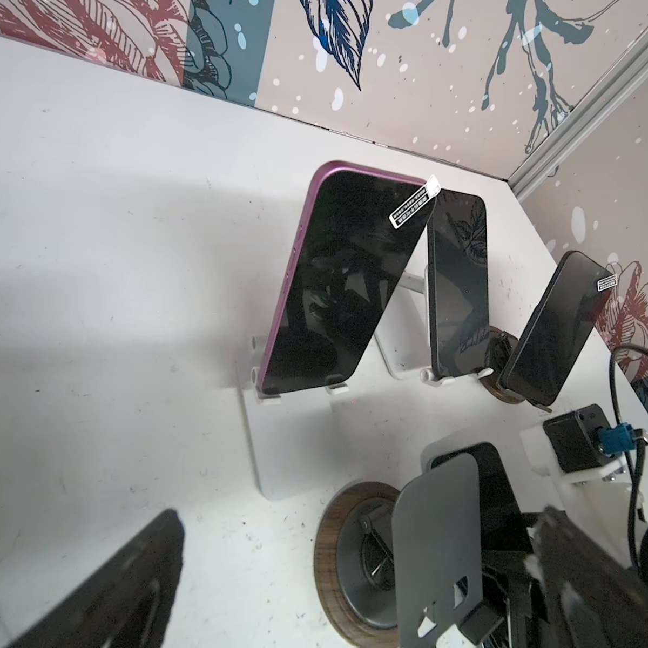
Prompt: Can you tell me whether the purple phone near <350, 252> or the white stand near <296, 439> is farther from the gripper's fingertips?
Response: white stand

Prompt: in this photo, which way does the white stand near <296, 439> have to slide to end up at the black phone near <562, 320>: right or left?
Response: right

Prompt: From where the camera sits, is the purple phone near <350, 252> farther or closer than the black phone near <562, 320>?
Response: closer

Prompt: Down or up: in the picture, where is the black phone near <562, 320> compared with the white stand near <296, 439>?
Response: up

